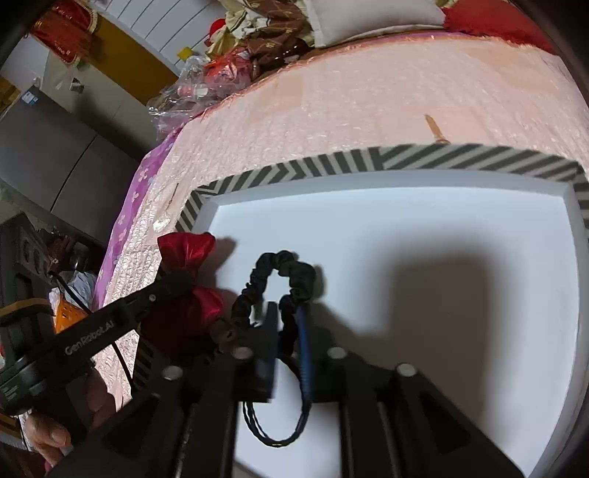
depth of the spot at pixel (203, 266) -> Approximately 208 millimeters.
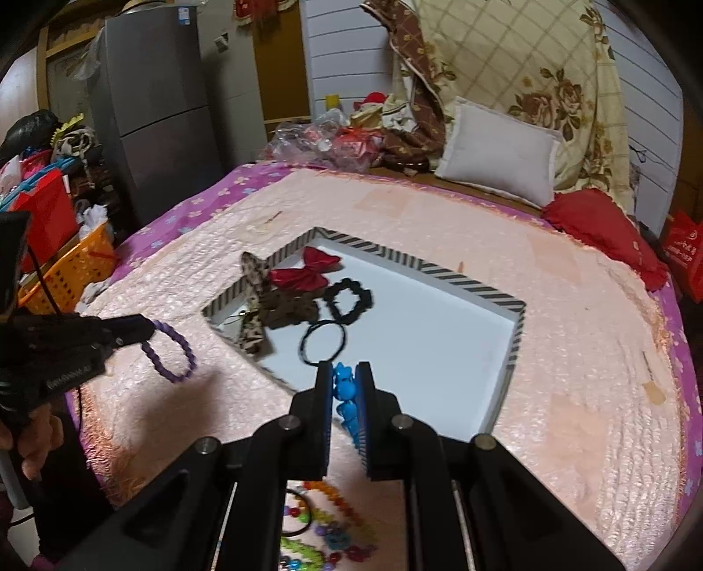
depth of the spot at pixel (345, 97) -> Approximately 964 millimeters.
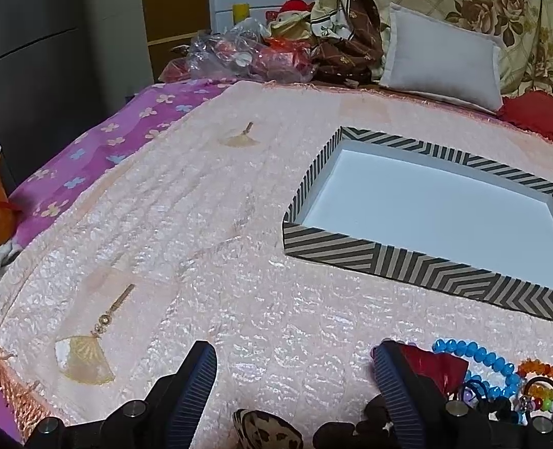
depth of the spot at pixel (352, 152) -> Approximately 422 millimeters.
